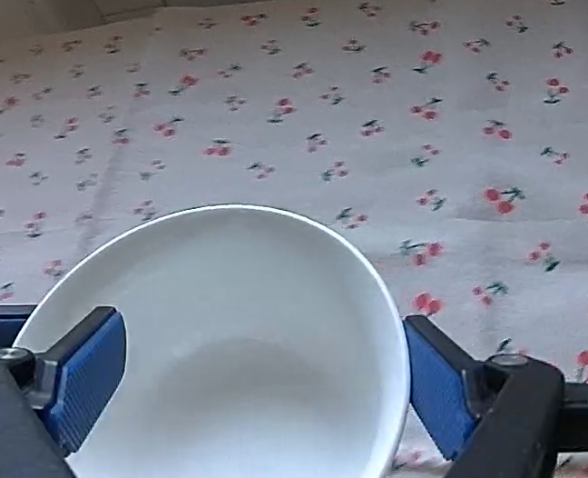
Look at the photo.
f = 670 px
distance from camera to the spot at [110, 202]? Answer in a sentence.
The spot at [110, 202] has a depth from the camera of 36.9 cm.
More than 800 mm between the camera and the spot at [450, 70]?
no
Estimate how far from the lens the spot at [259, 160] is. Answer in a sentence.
From the viewpoint of this photo, the spot at [259, 160] is 35.7 cm away.
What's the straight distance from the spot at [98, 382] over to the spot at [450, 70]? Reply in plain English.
Straight-line distance, the spot at [98, 382] to the spot at [450, 70]: 28.8 cm.
